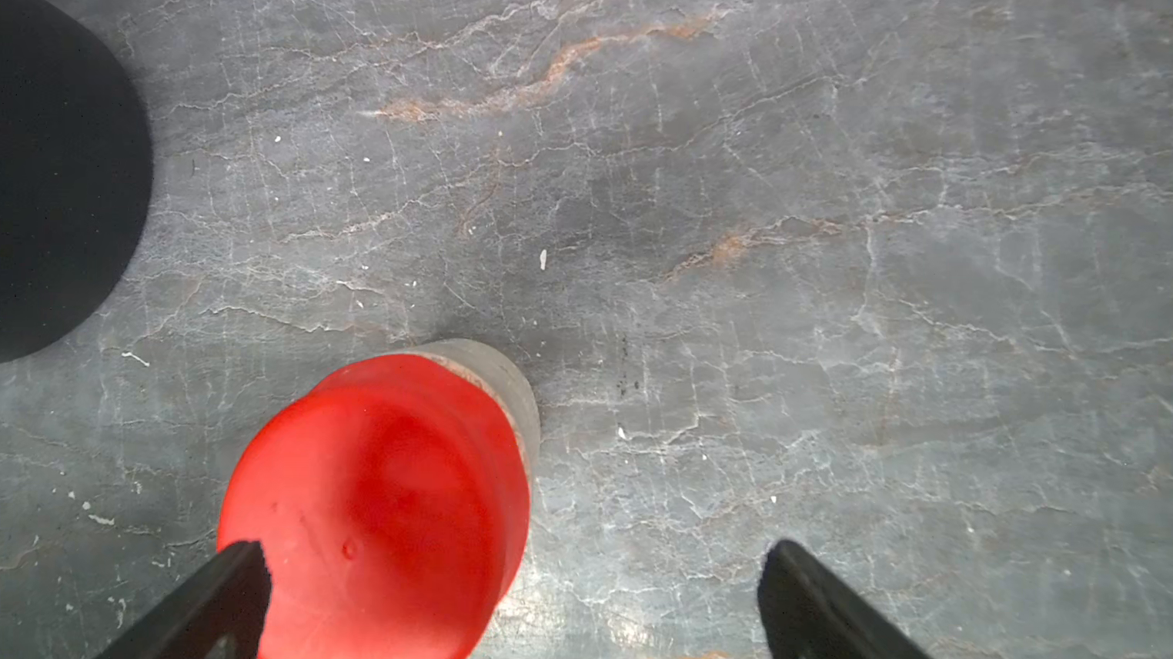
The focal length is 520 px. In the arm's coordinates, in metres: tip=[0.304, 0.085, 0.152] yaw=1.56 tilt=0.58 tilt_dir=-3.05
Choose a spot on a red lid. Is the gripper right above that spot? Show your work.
Red lid: pixel (379, 488)
Going straight down, the gripper lands at: (525, 522)
Offset right in the image ≈ -0.031 m
Offset up in the image ≈ 0.009 m
Image right, in the arm's axes = (cos(yaw), sin(yaw)) = (cos(1.56), sin(1.56)) = (0.011, 1.000)
Image up, in the arm's axes = (-sin(yaw), cos(yaw)) = (-1.000, 0.011)
Move = offset right × image right + offset up × image up = -0.031 × (0.011, 1.000) + 0.009 × (-1.000, 0.011) = (-0.009, -0.031) m
New position = tip + move = (0.304, 0.085) + (-0.009, -0.031) = (0.295, 0.054) m
Distance to move = √((-0.009)² + (-0.031)²) = 0.032 m
Lined up (within 0.02 m)? 0.032 ≥ 0.02, so no
